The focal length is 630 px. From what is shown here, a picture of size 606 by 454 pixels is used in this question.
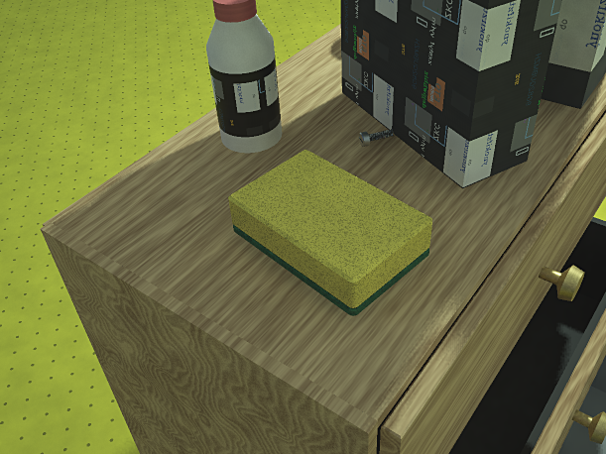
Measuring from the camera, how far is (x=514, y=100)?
1.383 ft

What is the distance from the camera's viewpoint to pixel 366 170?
473mm

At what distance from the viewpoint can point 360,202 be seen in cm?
39.8

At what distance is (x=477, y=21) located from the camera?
37.3 centimetres

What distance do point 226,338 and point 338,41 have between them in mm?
377

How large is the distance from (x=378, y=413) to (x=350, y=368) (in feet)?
0.100

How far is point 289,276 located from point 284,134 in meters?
0.159

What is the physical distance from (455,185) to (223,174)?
0.562 feet

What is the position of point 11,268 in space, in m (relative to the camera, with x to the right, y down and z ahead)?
(-0.593, 0.084, 1.278)

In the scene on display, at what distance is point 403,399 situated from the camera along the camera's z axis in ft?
1.116

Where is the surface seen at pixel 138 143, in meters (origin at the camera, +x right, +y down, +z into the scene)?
(-0.416, -0.212, 1.590)

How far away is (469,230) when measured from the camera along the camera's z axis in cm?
41.9

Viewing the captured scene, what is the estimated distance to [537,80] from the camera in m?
0.421

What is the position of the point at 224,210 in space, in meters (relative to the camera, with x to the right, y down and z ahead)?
(-0.056, -0.012, 0.448)

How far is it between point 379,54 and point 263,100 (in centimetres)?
9.5

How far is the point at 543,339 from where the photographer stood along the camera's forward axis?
0.706 m

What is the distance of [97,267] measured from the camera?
0.416 meters

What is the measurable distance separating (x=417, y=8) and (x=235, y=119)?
154mm
